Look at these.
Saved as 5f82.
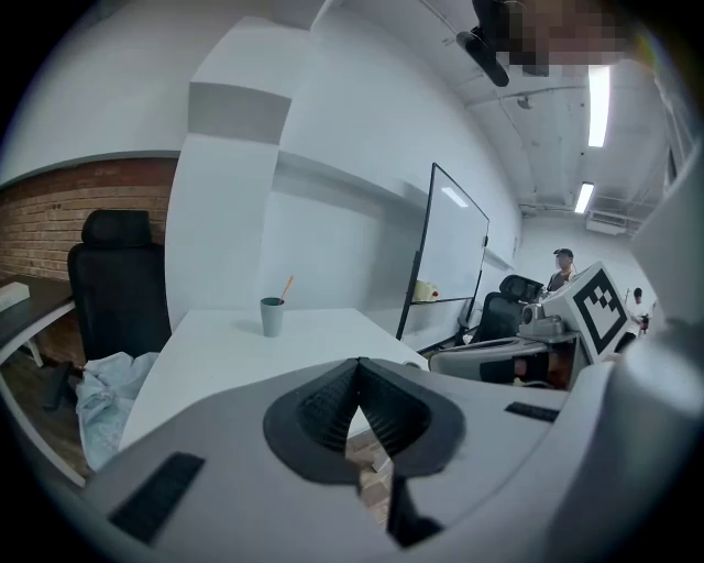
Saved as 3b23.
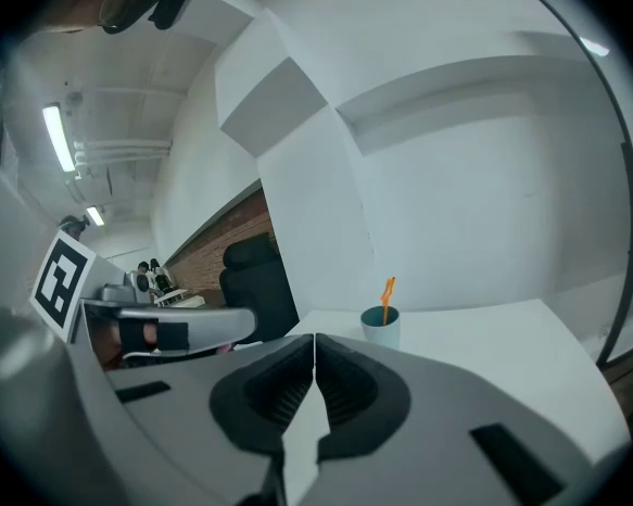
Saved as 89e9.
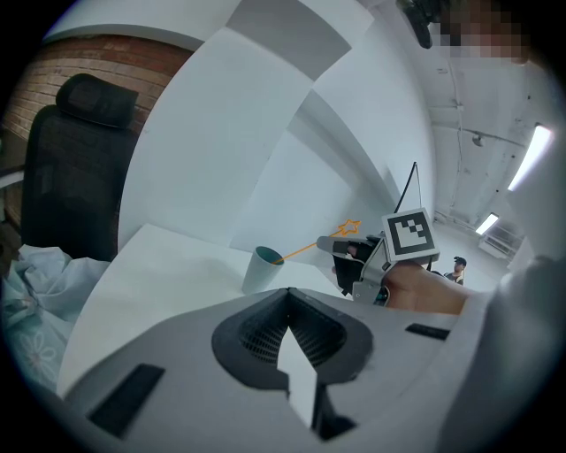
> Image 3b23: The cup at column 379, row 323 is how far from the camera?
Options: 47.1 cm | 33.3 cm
33.3 cm
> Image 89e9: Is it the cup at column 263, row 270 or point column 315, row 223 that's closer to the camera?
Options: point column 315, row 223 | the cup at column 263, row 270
the cup at column 263, row 270
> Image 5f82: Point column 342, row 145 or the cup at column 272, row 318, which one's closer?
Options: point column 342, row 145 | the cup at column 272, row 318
the cup at column 272, row 318
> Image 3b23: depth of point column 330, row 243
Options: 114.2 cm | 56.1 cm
56.1 cm
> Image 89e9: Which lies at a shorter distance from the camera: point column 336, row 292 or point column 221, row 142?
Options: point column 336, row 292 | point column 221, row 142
point column 221, row 142
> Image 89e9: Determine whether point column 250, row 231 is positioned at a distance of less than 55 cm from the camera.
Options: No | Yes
No
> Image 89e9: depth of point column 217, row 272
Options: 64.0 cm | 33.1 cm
33.1 cm
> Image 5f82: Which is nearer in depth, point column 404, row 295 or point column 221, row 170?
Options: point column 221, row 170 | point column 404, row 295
point column 221, row 170
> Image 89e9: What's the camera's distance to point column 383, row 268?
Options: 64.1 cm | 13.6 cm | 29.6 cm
13.6 cm
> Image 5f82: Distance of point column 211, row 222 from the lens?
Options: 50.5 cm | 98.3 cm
50.5 cm
